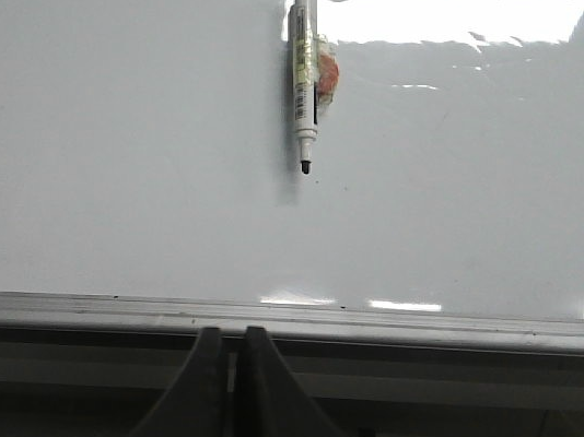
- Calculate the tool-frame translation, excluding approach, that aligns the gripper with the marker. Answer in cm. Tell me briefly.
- Approximately 4.8 cm right and 3.7 cm up.
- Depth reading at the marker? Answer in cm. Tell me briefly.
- The camera is 33.6 cm from the marker.
